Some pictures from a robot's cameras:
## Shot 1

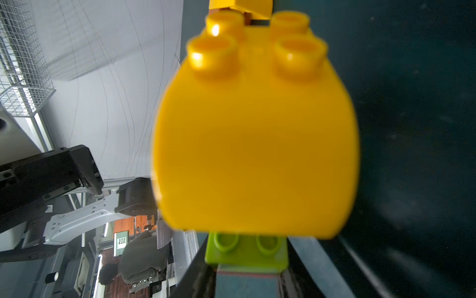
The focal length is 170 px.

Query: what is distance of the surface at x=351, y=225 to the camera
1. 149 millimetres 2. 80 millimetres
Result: 2
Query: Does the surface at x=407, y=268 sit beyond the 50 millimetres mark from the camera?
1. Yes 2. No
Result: 1
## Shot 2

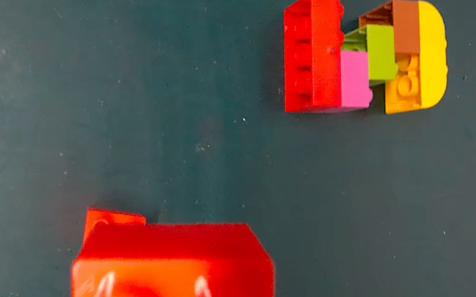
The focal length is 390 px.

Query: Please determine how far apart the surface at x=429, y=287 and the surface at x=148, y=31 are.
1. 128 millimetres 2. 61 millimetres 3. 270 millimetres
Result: 3
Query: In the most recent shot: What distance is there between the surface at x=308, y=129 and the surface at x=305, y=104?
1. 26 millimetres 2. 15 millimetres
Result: 1
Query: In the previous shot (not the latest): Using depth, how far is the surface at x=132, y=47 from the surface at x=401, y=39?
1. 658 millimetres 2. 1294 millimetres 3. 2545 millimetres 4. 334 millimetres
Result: 1
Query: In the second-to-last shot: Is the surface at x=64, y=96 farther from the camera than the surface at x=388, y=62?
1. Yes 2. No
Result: 1
